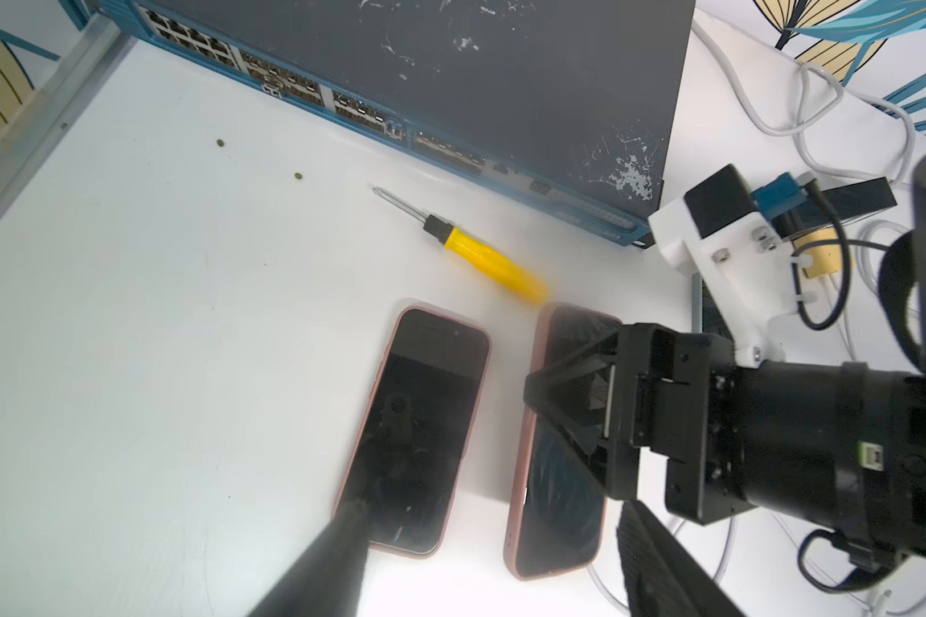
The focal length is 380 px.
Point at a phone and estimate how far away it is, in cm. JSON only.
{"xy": [410, 447], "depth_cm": 26.1}
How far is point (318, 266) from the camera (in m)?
0.285
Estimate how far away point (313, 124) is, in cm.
31.0
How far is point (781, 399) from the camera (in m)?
0.146
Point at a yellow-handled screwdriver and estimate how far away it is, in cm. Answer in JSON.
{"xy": [487, 259], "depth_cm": 30.1}
